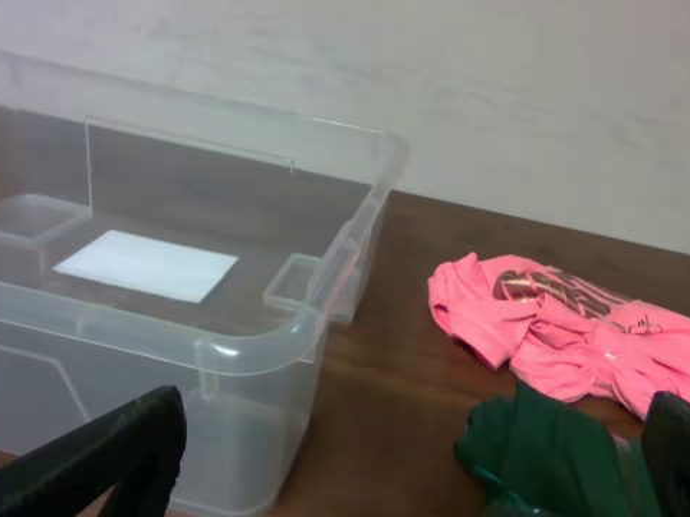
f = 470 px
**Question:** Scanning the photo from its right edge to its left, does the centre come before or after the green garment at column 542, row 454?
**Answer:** after

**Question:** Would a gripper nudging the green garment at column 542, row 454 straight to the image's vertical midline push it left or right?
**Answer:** left

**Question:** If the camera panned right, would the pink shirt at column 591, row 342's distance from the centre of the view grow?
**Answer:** no

